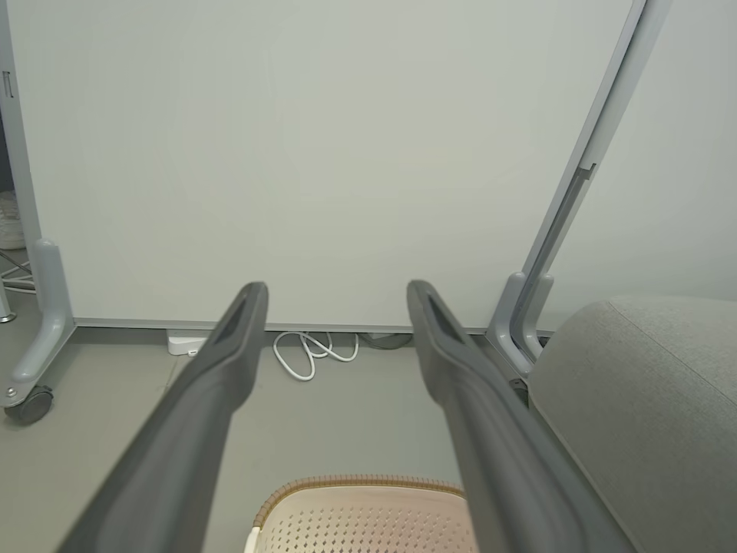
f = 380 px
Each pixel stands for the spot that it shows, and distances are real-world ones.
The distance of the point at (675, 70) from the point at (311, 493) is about 95.2 cm.
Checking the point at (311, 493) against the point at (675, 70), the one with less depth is the point at (311, 493).
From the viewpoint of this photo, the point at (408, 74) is 60.8 cm away.
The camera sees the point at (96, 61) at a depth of 50.0 cm.
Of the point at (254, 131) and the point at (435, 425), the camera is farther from the point at (435, 425).
